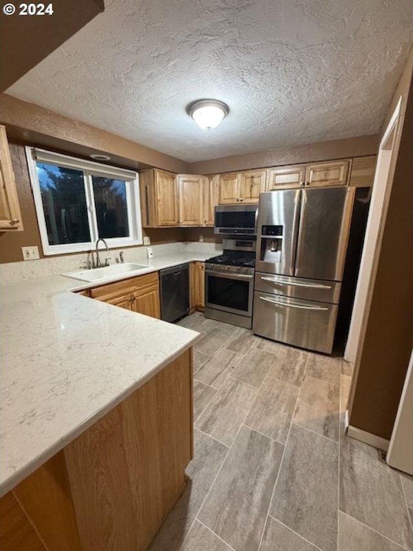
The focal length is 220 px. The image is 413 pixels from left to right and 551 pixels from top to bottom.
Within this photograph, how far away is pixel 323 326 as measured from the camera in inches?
94.0

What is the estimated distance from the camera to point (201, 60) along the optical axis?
1.30 metres

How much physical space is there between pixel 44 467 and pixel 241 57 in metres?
2.04

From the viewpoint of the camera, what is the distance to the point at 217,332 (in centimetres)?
295

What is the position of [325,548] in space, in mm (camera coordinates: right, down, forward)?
(540, 1238, 1009)

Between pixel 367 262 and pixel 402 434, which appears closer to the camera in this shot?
pixel 402 434

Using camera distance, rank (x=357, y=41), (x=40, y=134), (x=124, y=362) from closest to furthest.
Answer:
(x=124, y=362) → (x=357, y=41) → (x=40, y=134)

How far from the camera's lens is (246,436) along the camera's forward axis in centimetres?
154

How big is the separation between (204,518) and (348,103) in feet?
9.34

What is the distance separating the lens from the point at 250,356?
2441 millimetres

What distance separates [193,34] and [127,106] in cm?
90

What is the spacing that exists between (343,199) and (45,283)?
2822 mm

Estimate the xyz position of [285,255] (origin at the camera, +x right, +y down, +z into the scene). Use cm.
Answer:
(87, -22, 244)

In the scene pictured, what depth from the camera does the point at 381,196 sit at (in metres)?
1.96

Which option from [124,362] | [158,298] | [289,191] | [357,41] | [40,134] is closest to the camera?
[124,362]

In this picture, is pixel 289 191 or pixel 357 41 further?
pixel 289 191

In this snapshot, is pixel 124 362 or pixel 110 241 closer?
pixel 124 362

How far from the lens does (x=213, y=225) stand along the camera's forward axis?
3.34m

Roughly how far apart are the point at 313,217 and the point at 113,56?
1.97 m

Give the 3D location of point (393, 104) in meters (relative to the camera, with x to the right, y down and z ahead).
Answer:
(1.29, -1.17, 1.53)

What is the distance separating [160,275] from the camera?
2770 mm

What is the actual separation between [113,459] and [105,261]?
7.67 ft

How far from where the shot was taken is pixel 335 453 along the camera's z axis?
4.69 feet
